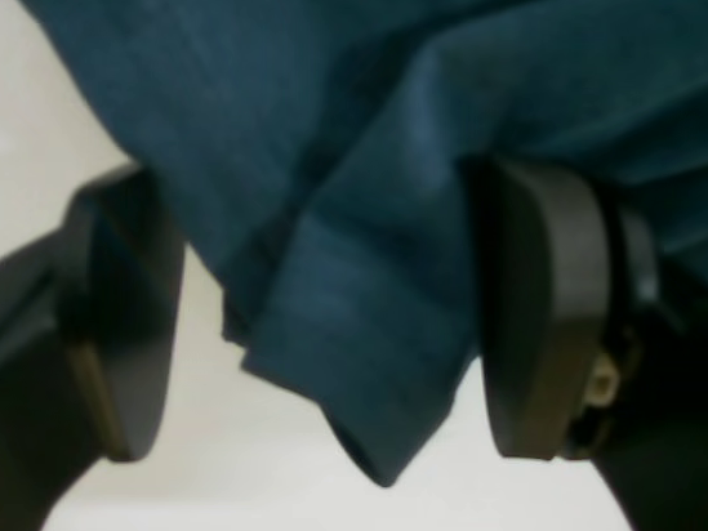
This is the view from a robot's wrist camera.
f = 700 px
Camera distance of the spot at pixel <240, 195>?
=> Approx. 10.0 centimetres.
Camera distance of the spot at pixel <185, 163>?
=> Approx. 9.9 centimetres.
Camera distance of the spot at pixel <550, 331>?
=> Approx. 7.8 centimetres.
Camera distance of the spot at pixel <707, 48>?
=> Approx. 8.9 centimetres.
